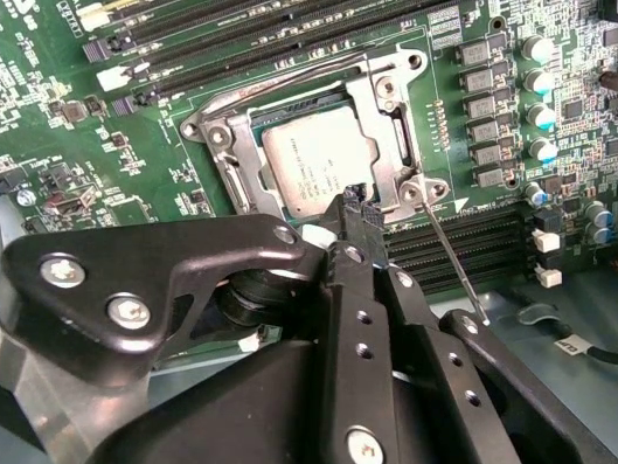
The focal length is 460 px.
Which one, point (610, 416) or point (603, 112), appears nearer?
point (610, 416)

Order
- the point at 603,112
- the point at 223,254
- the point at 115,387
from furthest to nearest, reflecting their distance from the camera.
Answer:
the point at 603,112 → the point at 223,254 → the point at 115,387

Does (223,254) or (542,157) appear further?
(542,157)

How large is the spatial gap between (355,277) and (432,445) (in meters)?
0.046

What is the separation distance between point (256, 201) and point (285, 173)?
19 millimetres

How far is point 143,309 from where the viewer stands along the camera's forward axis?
0.241 ft

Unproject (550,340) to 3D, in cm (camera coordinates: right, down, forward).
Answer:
(10.8, 4.8, 20.1)

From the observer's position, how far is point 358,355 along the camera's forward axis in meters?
0.083

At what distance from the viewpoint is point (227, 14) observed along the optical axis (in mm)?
171

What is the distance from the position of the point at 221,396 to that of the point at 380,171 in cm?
14.0

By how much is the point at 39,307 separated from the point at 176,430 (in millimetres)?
27

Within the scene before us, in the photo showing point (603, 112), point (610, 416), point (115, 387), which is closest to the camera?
point (115, 387)

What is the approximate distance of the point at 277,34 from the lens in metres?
0.174

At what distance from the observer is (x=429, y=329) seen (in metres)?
0.101

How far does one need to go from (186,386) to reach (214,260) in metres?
0.169

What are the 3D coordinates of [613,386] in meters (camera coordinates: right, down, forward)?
(0.118, 0.060, 0.173)

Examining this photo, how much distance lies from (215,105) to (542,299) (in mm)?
175

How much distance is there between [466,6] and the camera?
0.169 meters

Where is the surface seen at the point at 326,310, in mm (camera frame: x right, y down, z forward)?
(4, 17, 98)

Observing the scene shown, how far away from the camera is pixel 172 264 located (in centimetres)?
8.7

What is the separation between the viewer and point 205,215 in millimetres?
216

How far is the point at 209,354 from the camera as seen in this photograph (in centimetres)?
25.6

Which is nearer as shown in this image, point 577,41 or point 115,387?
point 115,387
